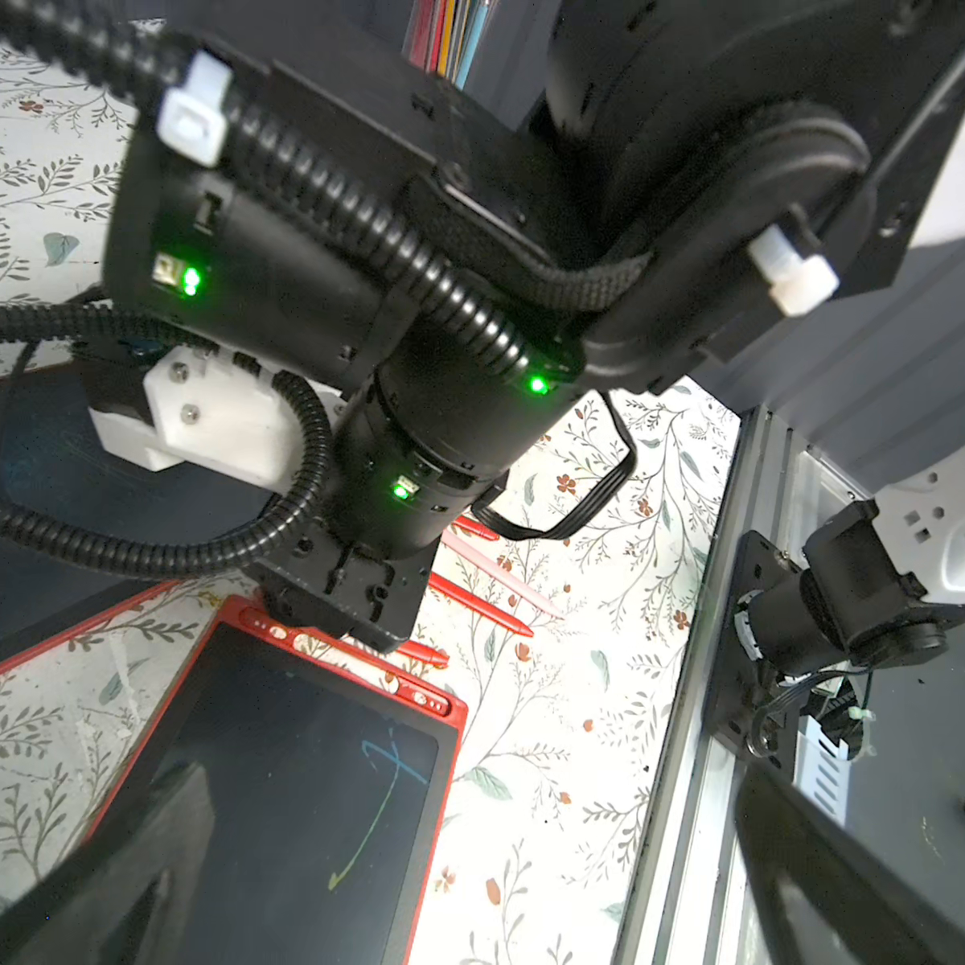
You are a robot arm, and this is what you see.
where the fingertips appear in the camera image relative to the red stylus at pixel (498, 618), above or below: Below.
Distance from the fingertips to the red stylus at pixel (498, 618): 253 mm.
